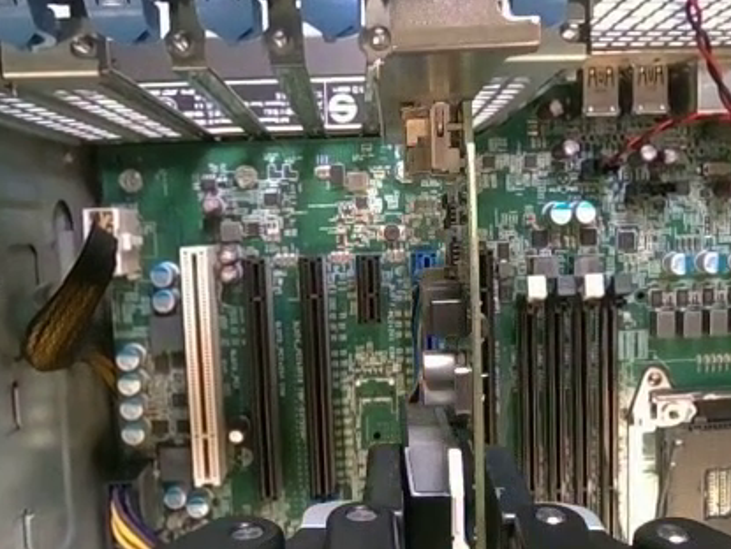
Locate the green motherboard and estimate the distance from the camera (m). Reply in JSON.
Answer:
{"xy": [707, 261], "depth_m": 0.251}

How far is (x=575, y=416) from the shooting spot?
26.0 cm

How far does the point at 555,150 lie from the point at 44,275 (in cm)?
18.1

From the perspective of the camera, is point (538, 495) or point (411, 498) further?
point (538, 495)

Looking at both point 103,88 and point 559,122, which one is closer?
point 103,88

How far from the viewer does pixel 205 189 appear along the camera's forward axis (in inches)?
10.02

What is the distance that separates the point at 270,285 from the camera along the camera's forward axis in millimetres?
255

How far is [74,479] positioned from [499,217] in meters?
0.176

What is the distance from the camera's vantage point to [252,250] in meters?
0.256

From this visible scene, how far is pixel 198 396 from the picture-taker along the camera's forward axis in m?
0.246

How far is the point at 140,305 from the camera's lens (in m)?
0.257

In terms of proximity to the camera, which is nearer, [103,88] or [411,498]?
[411,498]

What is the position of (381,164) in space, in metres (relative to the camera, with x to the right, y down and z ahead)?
(0.006, -0.040, 0.256)

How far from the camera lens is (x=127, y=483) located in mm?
238

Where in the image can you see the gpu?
[467,296]

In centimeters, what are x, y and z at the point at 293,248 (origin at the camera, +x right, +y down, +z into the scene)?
(-2.6, -0.9, 25.7)

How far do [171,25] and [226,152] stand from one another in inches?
4.40

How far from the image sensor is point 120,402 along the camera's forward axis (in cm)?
25.6

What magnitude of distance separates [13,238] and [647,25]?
0.192 metres
